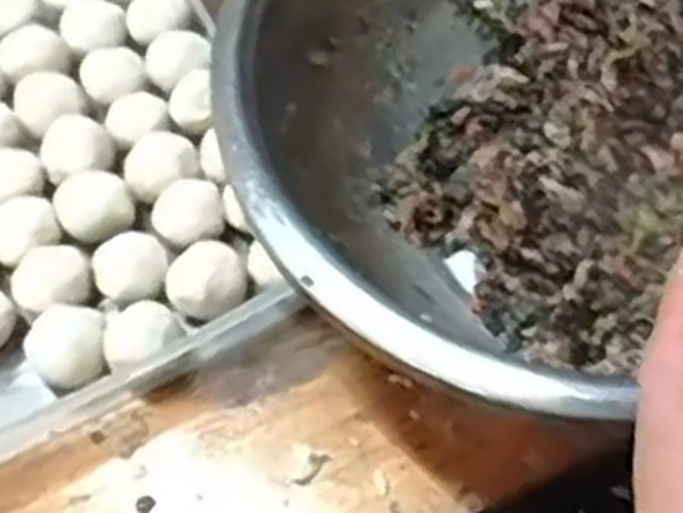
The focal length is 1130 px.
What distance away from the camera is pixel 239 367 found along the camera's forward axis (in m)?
0.610

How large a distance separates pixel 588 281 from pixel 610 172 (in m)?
0.060

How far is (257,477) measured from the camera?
0.573m

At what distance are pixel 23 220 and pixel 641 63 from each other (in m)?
0.345

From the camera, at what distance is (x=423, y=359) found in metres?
0.452

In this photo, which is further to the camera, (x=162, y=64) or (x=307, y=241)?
(x=162, y=64)

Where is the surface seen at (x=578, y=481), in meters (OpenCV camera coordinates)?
(0.117, 0.110, 0.554)

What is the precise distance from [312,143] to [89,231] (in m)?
0.132

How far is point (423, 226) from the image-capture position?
62.1cm

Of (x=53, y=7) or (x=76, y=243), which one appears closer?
(x=76, y=243)

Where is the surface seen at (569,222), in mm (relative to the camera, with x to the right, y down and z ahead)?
(114, -17, 559)

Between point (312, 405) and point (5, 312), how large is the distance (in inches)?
6.57

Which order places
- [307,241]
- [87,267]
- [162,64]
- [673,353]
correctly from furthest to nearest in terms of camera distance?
[162,64] → [87,267] → [307,241] → [673,353]

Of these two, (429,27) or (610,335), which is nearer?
(610,335)

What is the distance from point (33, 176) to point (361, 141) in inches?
7.17

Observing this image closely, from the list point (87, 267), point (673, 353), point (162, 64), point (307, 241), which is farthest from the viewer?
point (162, 64)

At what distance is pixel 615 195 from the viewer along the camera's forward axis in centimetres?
56.8

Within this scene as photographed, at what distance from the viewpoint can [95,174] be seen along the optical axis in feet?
2.131

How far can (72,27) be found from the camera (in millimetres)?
705

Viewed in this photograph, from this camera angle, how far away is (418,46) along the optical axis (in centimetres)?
67.5

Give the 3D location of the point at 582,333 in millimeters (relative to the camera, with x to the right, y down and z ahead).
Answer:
(120, 38, 556)

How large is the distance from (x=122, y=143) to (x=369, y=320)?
26.3 centimetres

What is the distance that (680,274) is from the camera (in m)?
0.361
